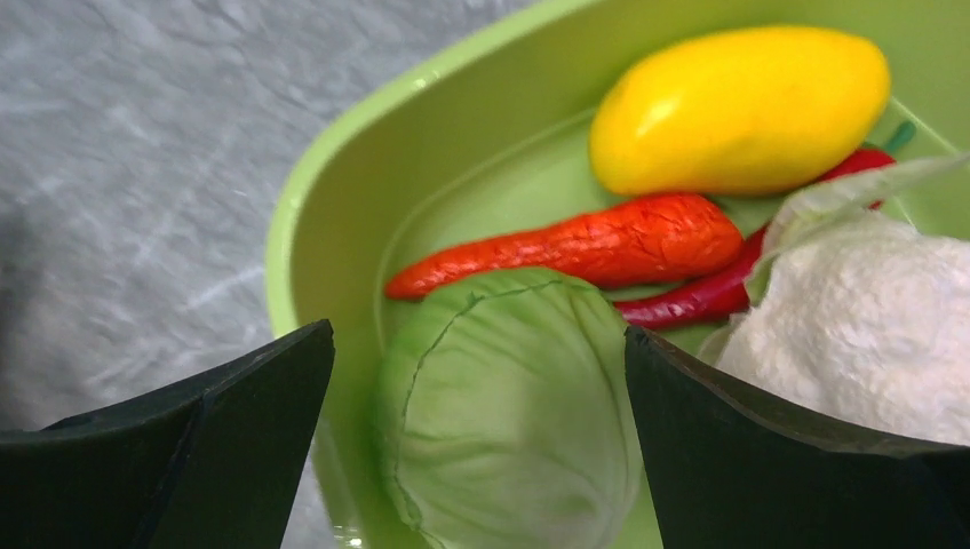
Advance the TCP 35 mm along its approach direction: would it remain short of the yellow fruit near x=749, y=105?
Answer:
yes
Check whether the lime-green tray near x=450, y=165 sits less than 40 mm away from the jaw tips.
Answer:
no
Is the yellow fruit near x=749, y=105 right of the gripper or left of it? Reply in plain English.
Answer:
The side of the gripper that the yellow fruit near x=749, y=105 is on is the right.
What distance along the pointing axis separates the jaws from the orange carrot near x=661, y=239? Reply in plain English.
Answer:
Depth-wise, along the approach, the orange carrot near x=661, y=239 lies in front of the fingers by 5.1 cm.
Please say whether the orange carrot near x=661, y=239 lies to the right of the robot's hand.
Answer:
yes
